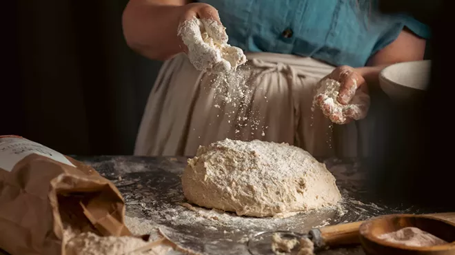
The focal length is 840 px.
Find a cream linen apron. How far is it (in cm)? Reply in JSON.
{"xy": [242, 108], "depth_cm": 163.2}
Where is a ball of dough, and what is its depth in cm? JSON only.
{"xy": [258, 179], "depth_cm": 142.6}
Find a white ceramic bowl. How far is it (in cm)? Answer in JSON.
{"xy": [405, 79], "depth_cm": 154.9}
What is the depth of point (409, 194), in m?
1.492
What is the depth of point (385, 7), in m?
1.570
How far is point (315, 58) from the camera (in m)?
1.620
